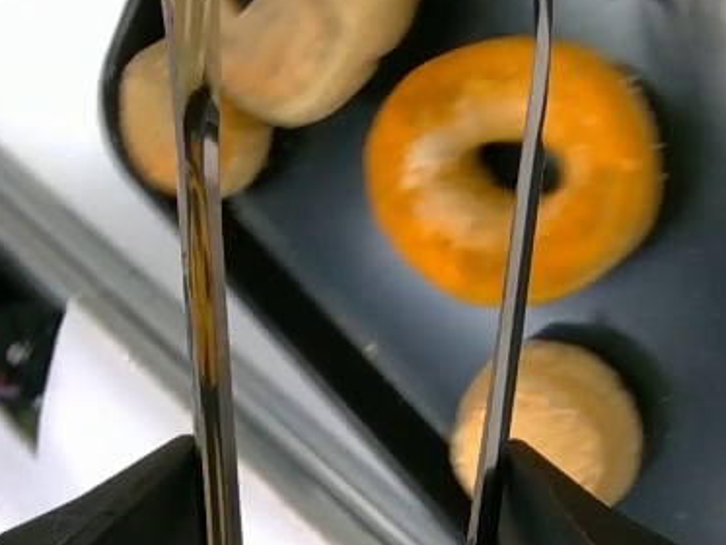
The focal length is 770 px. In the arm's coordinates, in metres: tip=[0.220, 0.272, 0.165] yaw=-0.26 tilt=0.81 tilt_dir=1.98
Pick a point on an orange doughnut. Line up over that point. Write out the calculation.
Orange doughnut: at (425, 215)
Going straight down, the gripper lands at: (597, 316)
Gap right in the image ≈ -0.048 m
Gap up in the image ≈ 0.035 m
Image right, in the arm's axes = (cos(yaw), sin(yaw)) = (cos(-0.26), sin(-0.26)) = (0.966, -0.257)
Image up, in the arm's axes = (-sin(yaw), cos(yaw)) = (0.257, 0.966)
Move = gap right · image right + gap up · image up = -0.048 · (0.966, -0.257) + 0.035 · (0.257, 0.966) = (-0.037, 0.046) m
Target = tip + move = (0.220, 0.272) + (-0.037, 0.046) = (0.183, 0.318) m
Distance to move = √((-0.037)² + 0.046²) = 0.059 m
Lined up before moving (within 0.02 m)? 0.059 ≥ 0.02, so no
